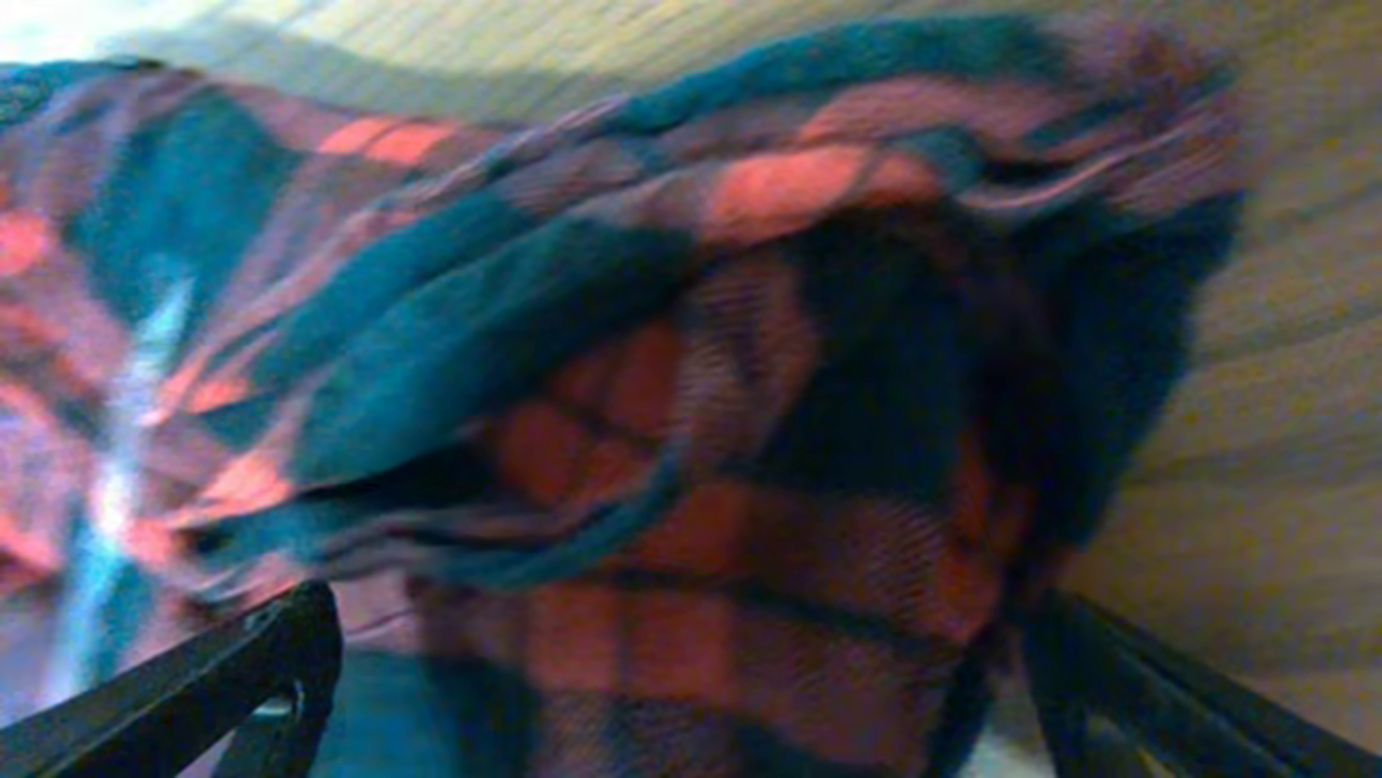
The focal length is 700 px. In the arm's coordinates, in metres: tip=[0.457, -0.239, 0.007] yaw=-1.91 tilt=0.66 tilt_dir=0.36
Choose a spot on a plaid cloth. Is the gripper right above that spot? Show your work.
Plaid cloth: pixel (646, 411)
Where the gripper would land: (683, 643)
Offset right in the picture ~ 0.003 m
Offset up in the picture ~ 0.031 m
Picture right, in the arm's axes = (cos(yaw), sin(yaw)) = (cos(-1.91), sin(-1.91)) = (-0.333, -0.943)
Picture up, in the arm's axes = (-sin(yaw), cos(yaw)) = (0.943, -0.333)
Move = offset right * picture right + offset up * picture up = 0.003 * (-0.333, -0.943) + 0.031 * (0.943, -0.333) = (0.028, -0.013) m
Target = tip + move = (0.457, -0.239) + (0.028, -0.013) = (0.485, -0.252) m
Length of the move = sqrt(0.028**2 + (-0.013)**2) = 0.031 m
Lined up (within 0.02 m)? 0.031 >= 0.02, so no
